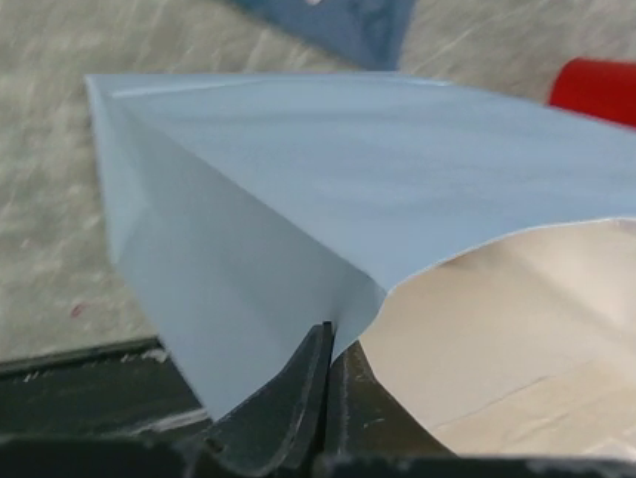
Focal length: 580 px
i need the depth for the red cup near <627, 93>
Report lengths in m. 0.576 meters
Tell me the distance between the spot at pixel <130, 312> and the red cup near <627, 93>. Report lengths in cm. 51.8 centimeters
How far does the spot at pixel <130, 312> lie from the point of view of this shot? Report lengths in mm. 436 millimeters
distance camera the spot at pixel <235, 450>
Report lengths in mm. 71 millimeters
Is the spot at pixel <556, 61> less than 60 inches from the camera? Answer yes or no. Yes
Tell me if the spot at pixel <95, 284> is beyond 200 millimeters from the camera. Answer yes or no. Yes
